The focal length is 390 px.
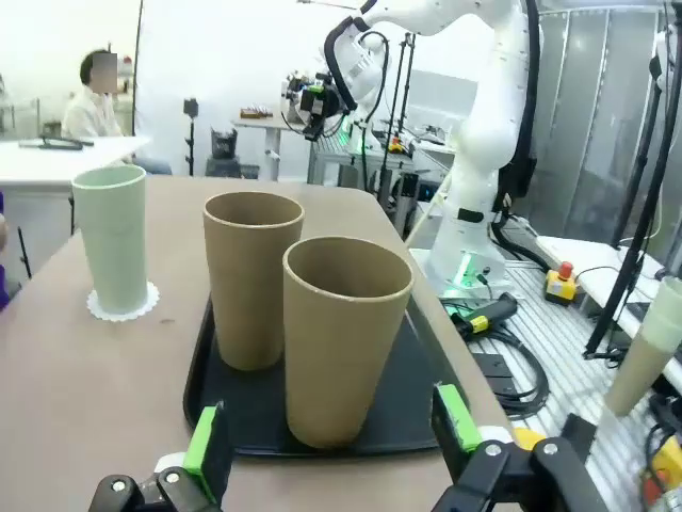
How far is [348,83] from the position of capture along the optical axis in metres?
0.792

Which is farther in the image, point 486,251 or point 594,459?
point 486,251

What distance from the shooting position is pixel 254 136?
276.8cm

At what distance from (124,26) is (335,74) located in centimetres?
344.3

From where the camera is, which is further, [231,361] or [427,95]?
[427,95]

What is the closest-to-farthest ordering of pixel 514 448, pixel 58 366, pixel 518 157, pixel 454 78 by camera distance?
pixel 514 448
pixel 58 366
pixel 518 157
pixel 454 78

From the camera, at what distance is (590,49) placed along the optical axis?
2.354 m

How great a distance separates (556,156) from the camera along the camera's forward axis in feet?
9.631

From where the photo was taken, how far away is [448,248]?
799mm

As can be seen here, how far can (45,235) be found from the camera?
1.815m

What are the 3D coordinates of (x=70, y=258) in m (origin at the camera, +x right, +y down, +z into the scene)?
(-0.378, -0.008, 0.466)

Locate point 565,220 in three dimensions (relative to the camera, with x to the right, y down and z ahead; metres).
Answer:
(2.000, -0.379, 2.926)

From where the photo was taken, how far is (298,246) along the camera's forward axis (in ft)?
0.837

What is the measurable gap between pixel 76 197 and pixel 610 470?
783 millimetres

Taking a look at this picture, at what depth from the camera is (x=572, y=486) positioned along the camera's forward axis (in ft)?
0.210

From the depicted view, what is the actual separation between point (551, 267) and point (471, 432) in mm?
1041

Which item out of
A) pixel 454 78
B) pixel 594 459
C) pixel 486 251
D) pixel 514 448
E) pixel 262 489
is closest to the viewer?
pixel 514 448

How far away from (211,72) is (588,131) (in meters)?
3.075

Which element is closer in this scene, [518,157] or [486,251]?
[518,157]

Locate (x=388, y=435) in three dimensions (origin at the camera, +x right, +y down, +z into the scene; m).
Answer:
(0.045, 0.141, 0.296)

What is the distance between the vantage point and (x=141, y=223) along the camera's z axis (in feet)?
1.248

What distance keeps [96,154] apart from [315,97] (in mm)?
772

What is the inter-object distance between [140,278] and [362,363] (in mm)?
295
